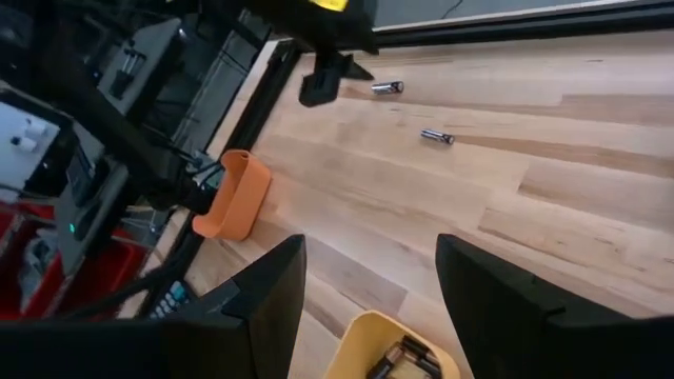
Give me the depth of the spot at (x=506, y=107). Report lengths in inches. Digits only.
15.0

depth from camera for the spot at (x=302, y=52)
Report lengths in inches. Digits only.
28.2

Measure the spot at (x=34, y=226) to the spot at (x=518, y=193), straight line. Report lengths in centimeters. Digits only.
235.7

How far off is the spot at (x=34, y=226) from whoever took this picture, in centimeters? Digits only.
180.9

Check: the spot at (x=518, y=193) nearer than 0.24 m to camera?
No.

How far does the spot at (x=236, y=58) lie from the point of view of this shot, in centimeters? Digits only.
320.8

